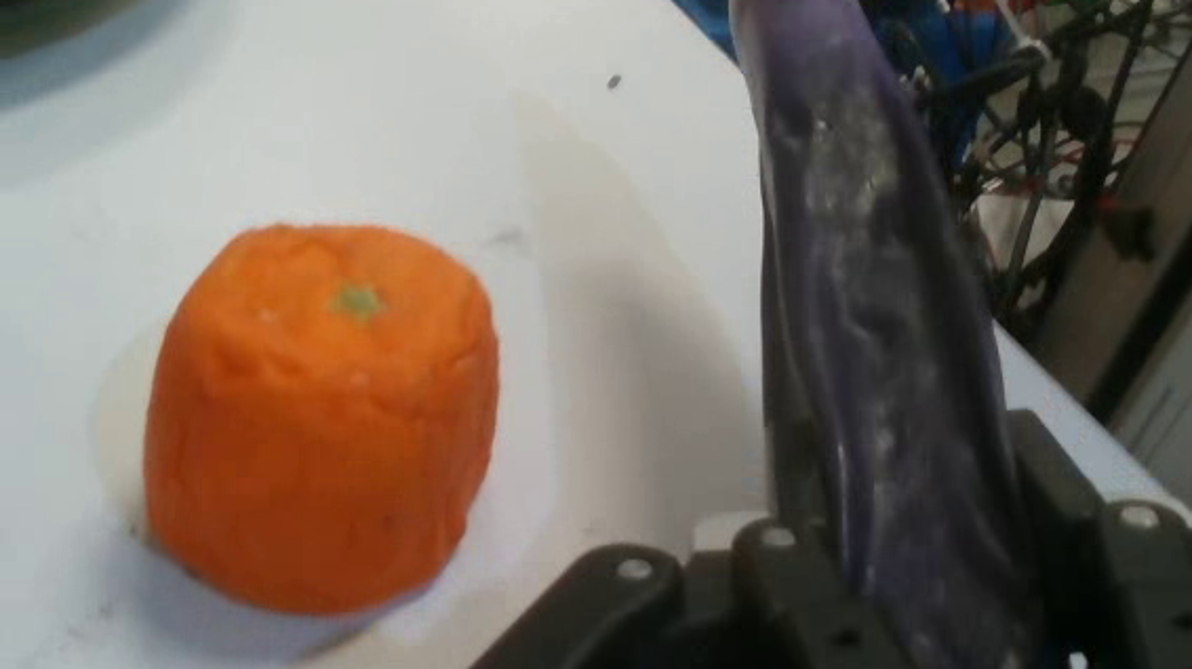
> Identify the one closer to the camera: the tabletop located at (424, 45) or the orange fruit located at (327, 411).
orange fruit
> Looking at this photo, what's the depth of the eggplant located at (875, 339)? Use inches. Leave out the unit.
6.7
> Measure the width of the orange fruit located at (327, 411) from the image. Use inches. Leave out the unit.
2.3
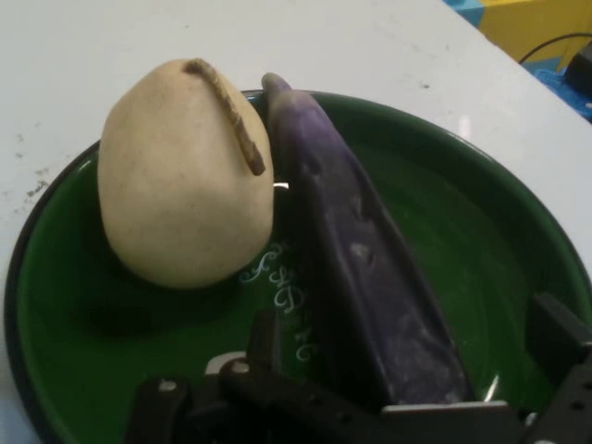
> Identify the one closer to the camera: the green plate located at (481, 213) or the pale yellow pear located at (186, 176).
pale yellow pear
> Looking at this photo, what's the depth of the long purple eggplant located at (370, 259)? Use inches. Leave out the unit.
8.3
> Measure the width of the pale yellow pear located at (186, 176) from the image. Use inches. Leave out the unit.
2.4
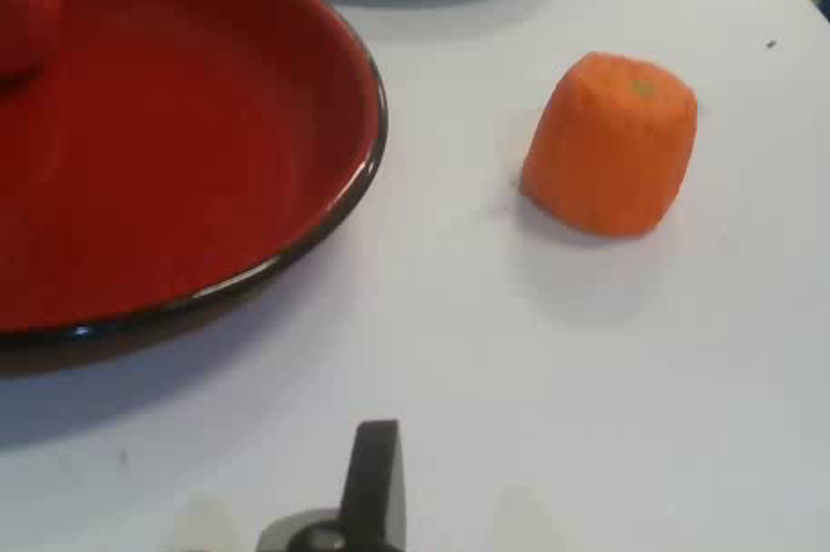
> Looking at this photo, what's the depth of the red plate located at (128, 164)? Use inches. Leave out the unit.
15.0
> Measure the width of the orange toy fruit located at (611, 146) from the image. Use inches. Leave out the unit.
2.3
